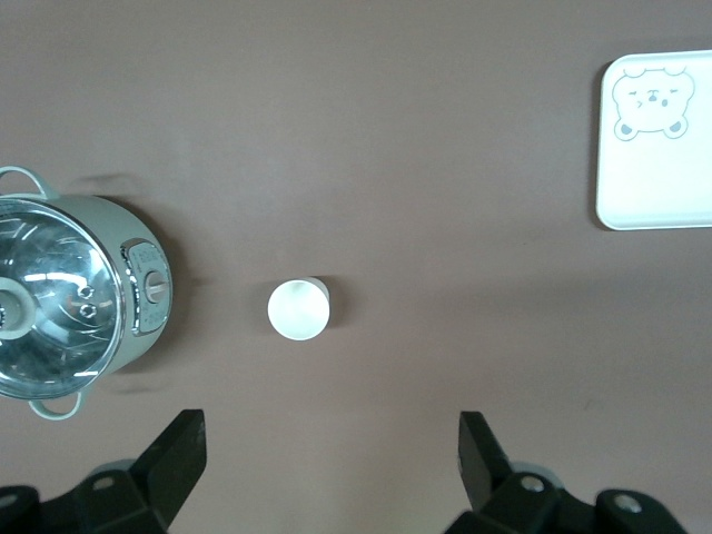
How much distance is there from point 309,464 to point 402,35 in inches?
24.72

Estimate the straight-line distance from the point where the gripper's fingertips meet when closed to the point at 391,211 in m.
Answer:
0.458

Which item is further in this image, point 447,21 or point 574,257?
point 574,257

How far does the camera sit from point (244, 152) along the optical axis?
1.944ft

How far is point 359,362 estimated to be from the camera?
0.631 metres

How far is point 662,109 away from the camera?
0.557m

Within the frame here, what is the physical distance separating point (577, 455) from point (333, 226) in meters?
0.497

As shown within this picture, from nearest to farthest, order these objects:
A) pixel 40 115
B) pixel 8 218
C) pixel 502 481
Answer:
pixel 502 481 < pixel 8 218 < pixel 40 115

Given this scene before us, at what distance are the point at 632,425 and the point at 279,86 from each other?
0.697 meters

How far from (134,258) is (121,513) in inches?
19.18

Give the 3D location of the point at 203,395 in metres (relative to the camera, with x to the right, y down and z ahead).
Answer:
(-0.238, 0.188, 0.652)

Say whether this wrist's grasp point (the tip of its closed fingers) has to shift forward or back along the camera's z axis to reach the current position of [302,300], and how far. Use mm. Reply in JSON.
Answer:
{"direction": "forward", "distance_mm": 369}

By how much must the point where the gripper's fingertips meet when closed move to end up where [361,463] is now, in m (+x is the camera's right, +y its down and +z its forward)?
(0.013, 0.230, 0.492)

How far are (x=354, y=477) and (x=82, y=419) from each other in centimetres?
43.3

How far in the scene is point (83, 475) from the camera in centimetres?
68.3

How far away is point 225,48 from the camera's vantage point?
571 mm

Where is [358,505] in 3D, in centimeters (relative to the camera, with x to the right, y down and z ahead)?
(-0.1, 36.4, 66.8)

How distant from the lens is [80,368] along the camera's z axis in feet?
1.730

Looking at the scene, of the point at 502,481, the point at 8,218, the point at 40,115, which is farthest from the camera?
the point at 40,115

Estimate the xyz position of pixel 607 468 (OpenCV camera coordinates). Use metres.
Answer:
(0.372, 0.295, 0.639)

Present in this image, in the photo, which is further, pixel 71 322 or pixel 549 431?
pixel 549 431

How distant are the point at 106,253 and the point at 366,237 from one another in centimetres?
32.1

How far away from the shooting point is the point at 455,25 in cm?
55.4

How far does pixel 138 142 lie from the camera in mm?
597

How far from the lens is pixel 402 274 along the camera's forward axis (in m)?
0.608

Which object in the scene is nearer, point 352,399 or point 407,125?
point 407,125

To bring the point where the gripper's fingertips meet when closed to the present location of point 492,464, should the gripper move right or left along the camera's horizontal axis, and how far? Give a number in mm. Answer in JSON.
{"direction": "right", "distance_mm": 46}
